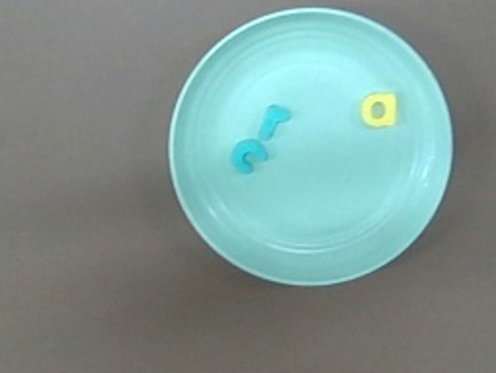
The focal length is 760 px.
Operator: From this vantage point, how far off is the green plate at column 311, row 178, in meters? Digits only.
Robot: 0.552
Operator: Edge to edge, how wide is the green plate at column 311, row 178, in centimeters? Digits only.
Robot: 19.7
